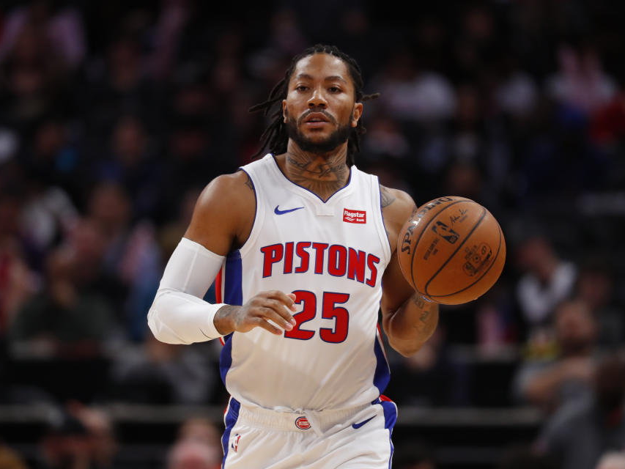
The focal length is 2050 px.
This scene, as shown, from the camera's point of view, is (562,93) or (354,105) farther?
(562,93)

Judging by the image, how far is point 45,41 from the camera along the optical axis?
85.2 feet

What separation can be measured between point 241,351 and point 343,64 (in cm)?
143

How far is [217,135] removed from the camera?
75.5 feet

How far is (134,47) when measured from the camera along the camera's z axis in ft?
84.7

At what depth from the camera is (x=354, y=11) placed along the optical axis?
84.4 feet

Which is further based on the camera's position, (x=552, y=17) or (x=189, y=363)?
(x=552, y=17)

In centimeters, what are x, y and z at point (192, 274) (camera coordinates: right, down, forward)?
(-51, 17, 865)

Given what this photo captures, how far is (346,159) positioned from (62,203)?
13.2m

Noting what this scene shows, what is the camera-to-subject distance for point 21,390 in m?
17.1

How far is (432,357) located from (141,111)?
8841 millimetres

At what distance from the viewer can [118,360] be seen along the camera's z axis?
673 inches

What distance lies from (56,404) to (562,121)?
27.3 ft

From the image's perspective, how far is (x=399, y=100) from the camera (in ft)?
78.2

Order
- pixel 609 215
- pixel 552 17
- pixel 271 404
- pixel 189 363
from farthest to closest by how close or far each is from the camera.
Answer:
pixel 552 17 → pixel 609 215 → pixel 189 363 → pixel 271 404

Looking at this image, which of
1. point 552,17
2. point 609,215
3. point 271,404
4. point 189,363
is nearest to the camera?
point 271,404

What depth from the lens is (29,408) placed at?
54.5 ft

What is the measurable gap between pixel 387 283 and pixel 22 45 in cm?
1675

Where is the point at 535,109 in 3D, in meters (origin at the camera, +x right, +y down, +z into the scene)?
(2.52, -1.41, 23.11)

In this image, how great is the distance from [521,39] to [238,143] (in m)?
4.36

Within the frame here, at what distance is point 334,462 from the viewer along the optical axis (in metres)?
8.56

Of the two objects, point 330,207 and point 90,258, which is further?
point 90,258

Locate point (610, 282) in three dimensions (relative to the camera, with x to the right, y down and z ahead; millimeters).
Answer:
(2565, 413, 17641)
